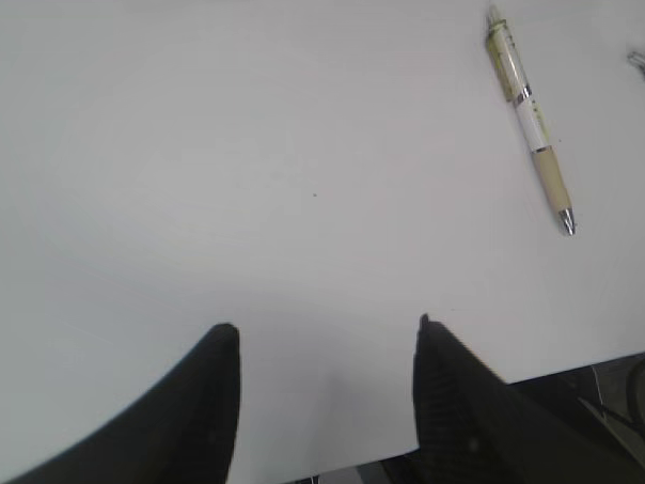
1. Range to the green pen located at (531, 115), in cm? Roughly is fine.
32 cm
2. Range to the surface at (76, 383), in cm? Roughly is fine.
29 cm
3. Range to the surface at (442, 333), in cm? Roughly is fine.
11 cm
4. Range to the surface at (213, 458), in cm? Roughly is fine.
10 cm
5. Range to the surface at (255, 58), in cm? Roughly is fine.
31 cm
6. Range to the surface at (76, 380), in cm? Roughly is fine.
29 cm
